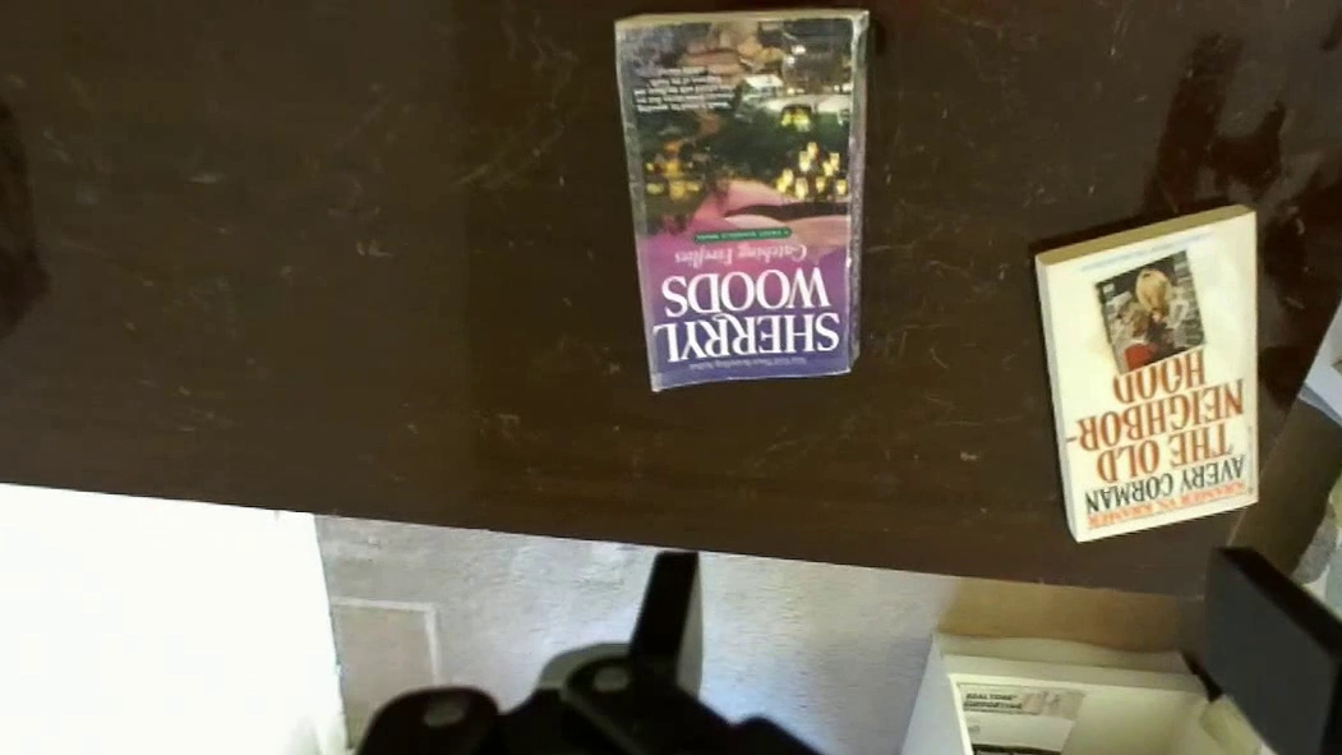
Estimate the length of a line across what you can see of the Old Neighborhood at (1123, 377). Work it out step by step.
Physical span ≈ 11.1 cm
Edges: (1051, 386), (1258, 362)
Span in the image = √((1258 − 1051)² + (386 − 362)²) = 208 px
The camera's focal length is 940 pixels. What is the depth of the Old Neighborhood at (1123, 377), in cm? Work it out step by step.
Depth = focal length × physical span ÷ span in the image = 940 × 11.1 ÷ 208 = 50.2 cm
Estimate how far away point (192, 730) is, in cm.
129.3
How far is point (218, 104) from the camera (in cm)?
45.1
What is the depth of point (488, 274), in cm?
49.4
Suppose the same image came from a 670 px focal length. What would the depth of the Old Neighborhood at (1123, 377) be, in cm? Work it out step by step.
Depth = focal length × physical span ÷ span in the image = 670 × 11.1 ÷ 208 = 35.8 cm
